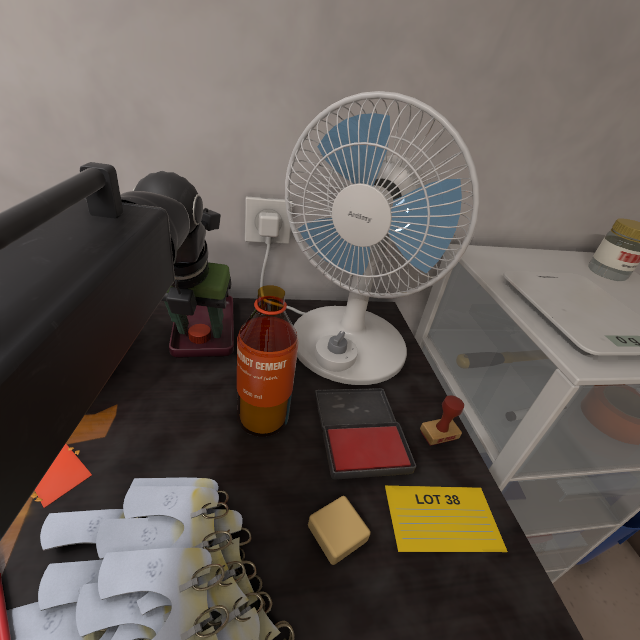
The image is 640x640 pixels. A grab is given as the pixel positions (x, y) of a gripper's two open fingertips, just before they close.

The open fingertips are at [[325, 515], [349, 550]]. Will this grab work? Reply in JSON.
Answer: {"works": false, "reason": "too_narrow"}

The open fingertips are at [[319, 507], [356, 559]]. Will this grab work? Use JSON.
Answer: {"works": true}

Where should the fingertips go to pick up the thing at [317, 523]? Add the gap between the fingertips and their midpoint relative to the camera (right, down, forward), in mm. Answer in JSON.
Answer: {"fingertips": [[310, 550], [363, 514]], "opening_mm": 74, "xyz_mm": [20, 232, 418]}

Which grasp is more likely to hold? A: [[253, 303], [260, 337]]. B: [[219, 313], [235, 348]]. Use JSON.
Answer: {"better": "A", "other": "misses"}

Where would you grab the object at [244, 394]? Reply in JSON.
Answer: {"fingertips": [[233, 314], [304, 322]]}

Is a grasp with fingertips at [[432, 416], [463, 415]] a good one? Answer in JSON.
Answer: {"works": true}

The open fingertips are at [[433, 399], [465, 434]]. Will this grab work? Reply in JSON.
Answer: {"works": true}

